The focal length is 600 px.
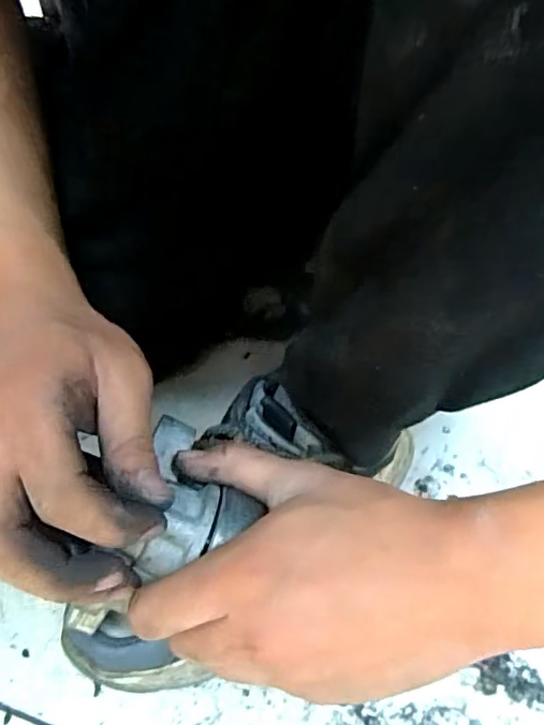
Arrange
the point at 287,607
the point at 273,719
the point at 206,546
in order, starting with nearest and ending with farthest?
1. the point at 287,607
2. the point at 206,546
3. the point at 273,719

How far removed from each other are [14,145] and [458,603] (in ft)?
0.883

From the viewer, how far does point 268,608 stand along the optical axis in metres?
0.182

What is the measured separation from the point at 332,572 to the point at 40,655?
0.239 m

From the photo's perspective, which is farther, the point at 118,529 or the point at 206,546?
the point at 206,546

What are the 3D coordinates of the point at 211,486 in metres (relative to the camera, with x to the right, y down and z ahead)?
(-0.024, 0.051, 0.235)

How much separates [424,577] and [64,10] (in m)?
0.343

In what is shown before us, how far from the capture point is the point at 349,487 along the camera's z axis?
218 mm

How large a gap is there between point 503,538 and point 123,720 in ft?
0.807

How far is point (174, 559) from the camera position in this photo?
0.217 metres

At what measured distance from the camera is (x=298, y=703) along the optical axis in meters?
0.322

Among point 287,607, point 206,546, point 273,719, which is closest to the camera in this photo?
point 287,607

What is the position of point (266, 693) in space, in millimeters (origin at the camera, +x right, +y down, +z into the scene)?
(-2, 196, 325)

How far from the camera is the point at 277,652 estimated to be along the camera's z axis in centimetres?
18.0

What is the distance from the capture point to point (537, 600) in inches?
7.18

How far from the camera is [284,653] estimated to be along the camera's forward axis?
18.0cm

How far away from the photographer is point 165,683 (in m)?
0.308

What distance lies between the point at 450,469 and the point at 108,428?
301mm

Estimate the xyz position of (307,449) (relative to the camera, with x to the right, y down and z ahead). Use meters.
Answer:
(0.018, 0.049, 0.321)

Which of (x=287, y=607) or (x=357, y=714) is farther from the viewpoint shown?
(x=357, y=714)

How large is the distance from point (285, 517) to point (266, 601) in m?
0.030

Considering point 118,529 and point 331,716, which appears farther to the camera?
point 331,716

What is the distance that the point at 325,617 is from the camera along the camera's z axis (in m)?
0.181
